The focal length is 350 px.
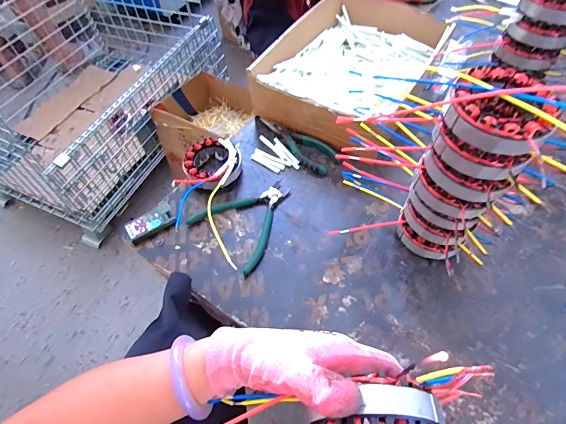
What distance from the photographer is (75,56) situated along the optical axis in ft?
4.834

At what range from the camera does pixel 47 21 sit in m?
1.318

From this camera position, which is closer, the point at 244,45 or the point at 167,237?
the point at 167,237

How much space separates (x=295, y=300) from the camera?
1.409 feet

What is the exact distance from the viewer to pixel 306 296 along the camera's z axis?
43.3cm

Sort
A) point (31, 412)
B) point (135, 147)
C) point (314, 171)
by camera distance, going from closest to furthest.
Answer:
point (31, 412)
point (314, 171)
point (135, 147)

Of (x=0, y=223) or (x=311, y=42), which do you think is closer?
(x=311, y=42)

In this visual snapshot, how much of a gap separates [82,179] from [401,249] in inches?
34.05

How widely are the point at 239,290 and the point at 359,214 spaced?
0.656ft

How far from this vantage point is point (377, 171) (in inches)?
21.44

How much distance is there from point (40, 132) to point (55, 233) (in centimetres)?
45.4

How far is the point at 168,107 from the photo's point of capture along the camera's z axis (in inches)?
42.98

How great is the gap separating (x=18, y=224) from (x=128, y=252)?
1.433 ft

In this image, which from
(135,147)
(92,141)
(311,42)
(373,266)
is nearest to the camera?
(373,266)

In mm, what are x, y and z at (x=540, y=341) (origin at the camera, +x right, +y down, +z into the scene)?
(294, 148, 396)

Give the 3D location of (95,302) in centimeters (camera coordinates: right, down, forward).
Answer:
(-57.0, 27.4, 105.1)

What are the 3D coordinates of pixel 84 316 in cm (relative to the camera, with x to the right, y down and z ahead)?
(-58.7, 30.9, 102.7)

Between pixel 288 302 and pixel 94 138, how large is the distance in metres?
0.779

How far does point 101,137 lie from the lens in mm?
949

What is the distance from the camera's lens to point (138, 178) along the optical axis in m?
1.135

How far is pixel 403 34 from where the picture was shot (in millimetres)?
669

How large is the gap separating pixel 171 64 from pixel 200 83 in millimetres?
104

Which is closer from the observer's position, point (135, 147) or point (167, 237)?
point (167, 237)
